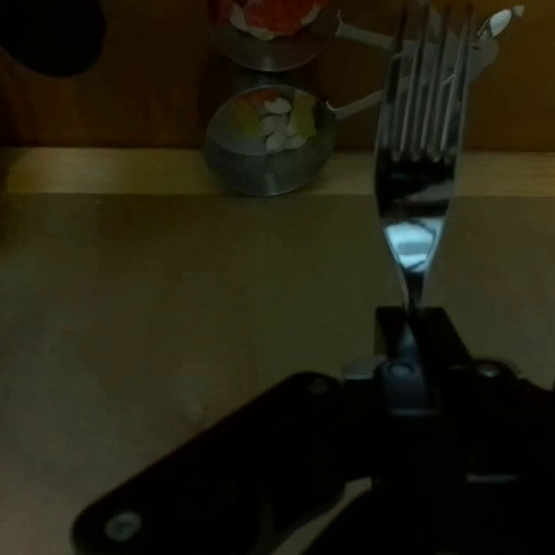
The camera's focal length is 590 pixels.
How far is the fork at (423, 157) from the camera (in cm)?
15.5
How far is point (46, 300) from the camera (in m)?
0.347
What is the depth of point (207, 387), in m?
0.321
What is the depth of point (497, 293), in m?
0.380
